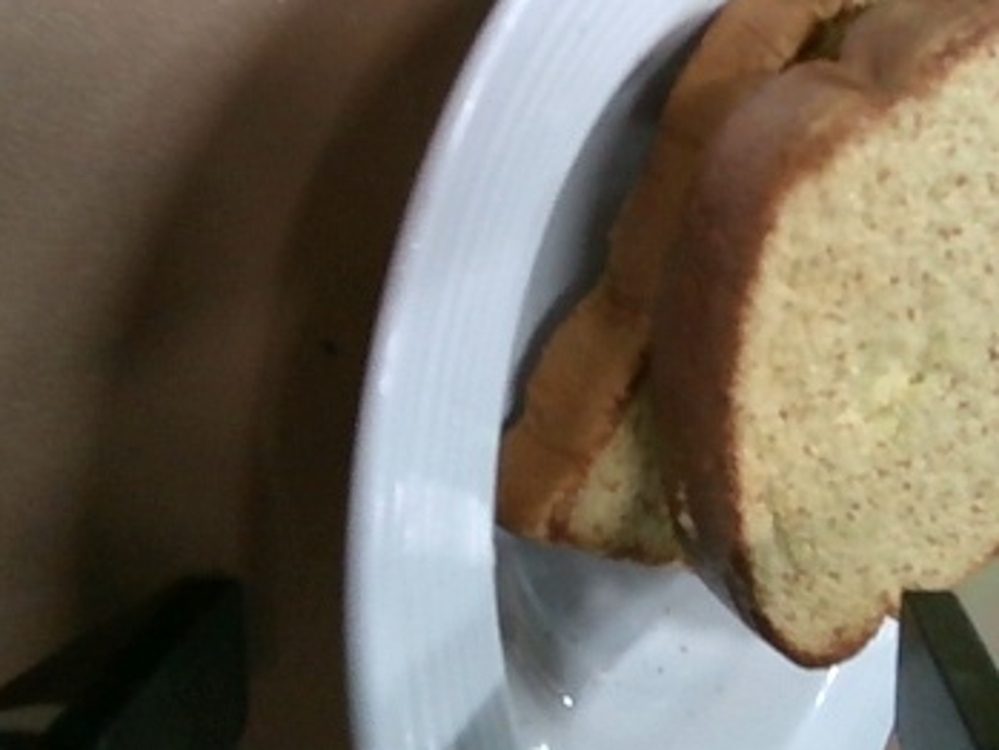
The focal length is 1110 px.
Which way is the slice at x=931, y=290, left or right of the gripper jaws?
Right
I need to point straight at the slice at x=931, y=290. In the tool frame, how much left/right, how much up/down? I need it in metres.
0.055 m to the right, 0.052 m up
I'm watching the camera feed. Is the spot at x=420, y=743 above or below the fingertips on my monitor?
Below
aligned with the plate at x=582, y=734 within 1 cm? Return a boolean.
False
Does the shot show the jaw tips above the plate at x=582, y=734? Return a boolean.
True
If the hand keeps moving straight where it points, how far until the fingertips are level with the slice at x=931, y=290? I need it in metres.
~0.014 m
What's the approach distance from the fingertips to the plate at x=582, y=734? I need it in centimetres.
~2.2 cm
